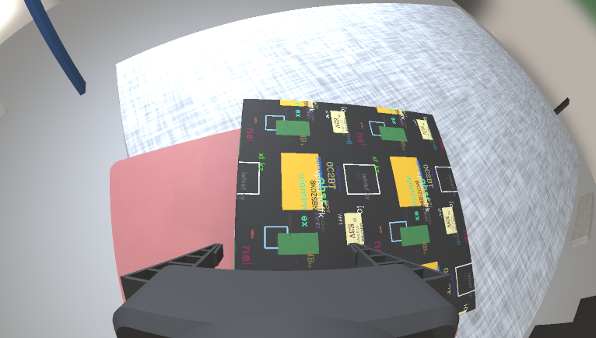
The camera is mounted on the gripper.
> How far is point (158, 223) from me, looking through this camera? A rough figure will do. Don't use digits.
Nineteen centimetres.
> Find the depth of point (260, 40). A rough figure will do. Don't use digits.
Thirty-two centimetres.
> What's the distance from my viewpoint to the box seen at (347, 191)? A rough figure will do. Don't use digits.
Twenty centimetres.
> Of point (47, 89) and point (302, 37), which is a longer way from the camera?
Point (47, 89).
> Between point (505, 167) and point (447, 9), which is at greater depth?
Point (447, 9).
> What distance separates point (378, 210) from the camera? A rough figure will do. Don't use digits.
Nineteen centimetres.
